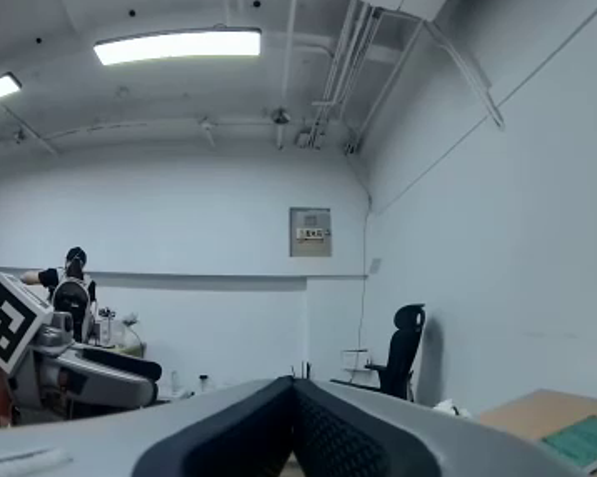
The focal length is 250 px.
1. Does the camera see the spot at [441, 139] from a shorter distance than the spot at [210, 230]?
yep
2. Depth-wise, the spot at [264, 372] or the spot at [384, 386]: which comes first? Reply in plain English.
Pretty sure it's the spot at [384, 386].
3. how far apart the spot at [391, 379] and the spot at [384, 386]
Reply in plain English.
Around 0.07 metres.
